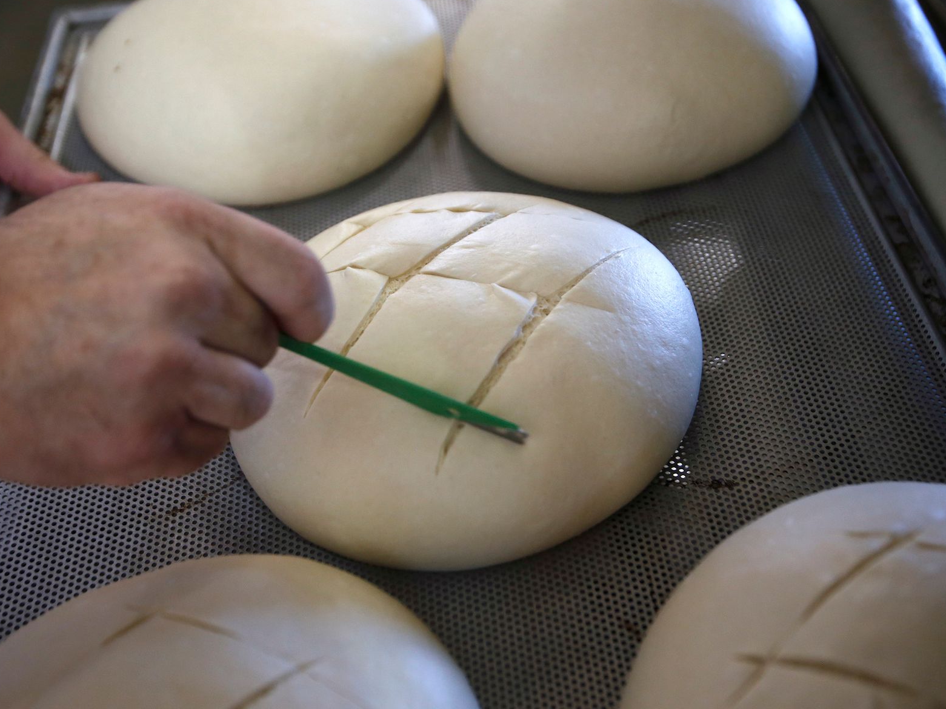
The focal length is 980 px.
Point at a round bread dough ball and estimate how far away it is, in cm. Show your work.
Location: (492, 352)
Opposite edges: (259, 493), (682, 282)
Size in pixels = √((682 − 259)² + (493 − 282)²) = 473 px
Actual size ≈ 21.1 cm
Distance = focal length × actual size / size in pixels = 980 × 21.1 / 473 = 43.7 cm
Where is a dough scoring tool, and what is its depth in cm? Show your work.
Location: (408, 392)
Opposite edges: (280, 340), (527, 436)
Size in pixels = √((527 − 280)² + (436 − 340)²) = 265 px
Actual size ≈ 11.1 cm
Distance = focal length × actual size / size in pixels = 980 × 11.1 / 265 = 41.0 cm
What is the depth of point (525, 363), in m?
0.427
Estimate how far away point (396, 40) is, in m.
0.611
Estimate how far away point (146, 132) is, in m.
0.589
